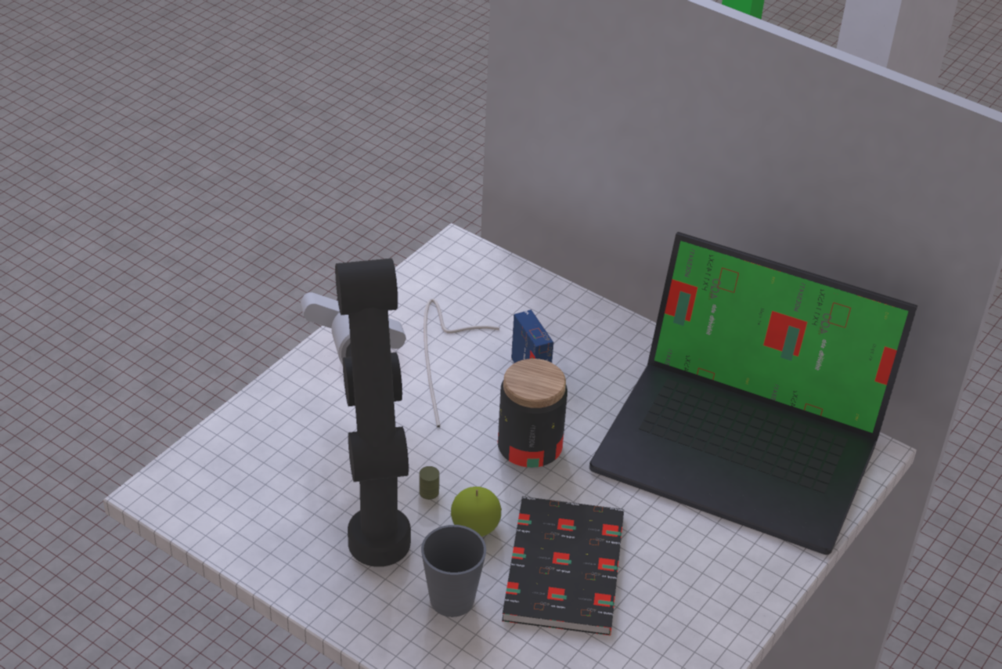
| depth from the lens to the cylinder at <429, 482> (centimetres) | 216 |
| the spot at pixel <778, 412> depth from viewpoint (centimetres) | 231 |
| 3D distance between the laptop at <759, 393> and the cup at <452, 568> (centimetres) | 53 |
